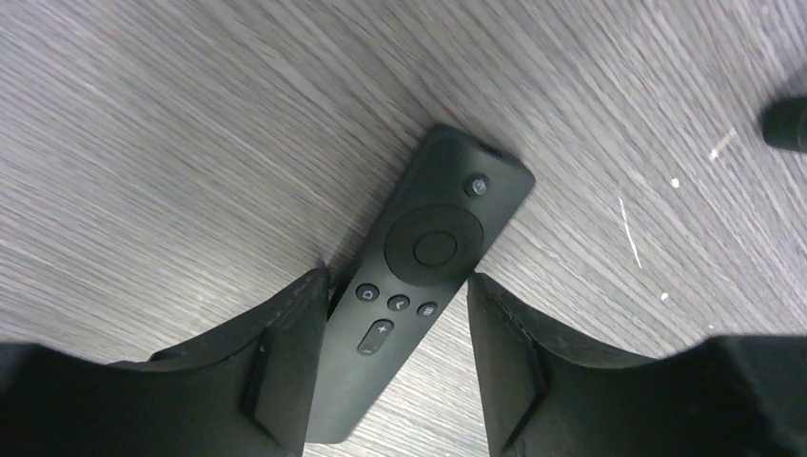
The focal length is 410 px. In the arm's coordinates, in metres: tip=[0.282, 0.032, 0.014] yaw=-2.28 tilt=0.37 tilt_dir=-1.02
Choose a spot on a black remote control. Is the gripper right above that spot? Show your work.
Black remote control: at (463, 186)
Where the gripper would land: (394, 280)
Offset right in the image: about 0.021 m
Offset up in the image: about 0.038 m
Image right, in the arm's axes = (cos(yaw), sin(yaw)) = (cos(-2.28), sin(-2.28)) = (-0.651, -0.759)
Image up, in the arm's axes = (-sin(yaw), cos(yaw)) = (0.759, -0.651)
Move = offset right * image right + offset up * image up = 0.021 * (-0.651, -0.759) + 0.038 * (0.759, -0.651) = (0.015, -0.041) m
Target = tip + move = (0.282, 0.032) + (0.015, -0.041) = (0.297, -0.009) m
Length of the move = sqrt(0.015^2 + (-0.041)^2) = 0.044 m
Lined up (within 0.02 m)? 0.044 >= 0.02, so no
